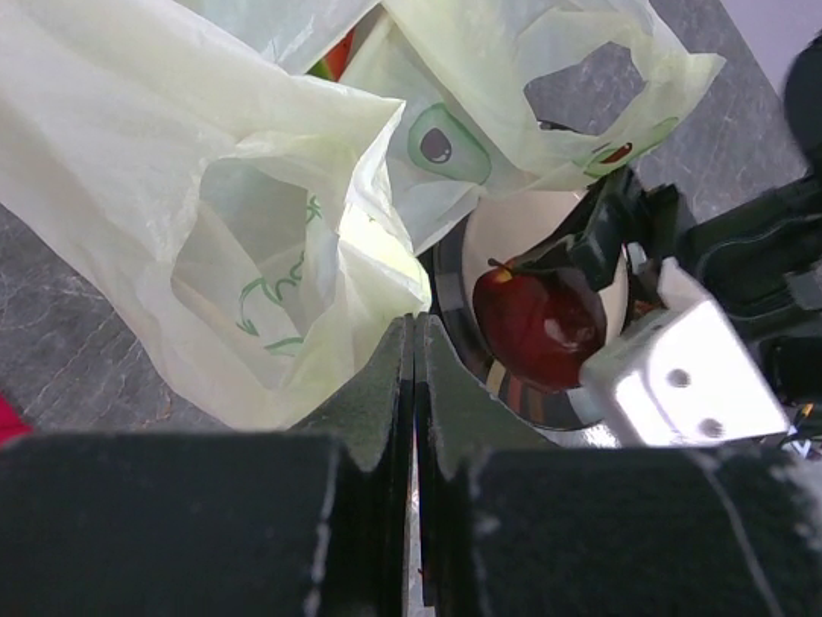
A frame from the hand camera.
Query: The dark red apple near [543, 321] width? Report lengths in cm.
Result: 7.4 cm
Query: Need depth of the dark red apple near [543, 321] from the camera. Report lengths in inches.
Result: 12.9 in
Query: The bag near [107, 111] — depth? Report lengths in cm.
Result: 20.0 cm
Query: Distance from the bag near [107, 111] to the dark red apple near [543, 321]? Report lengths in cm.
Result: 23.2 cm
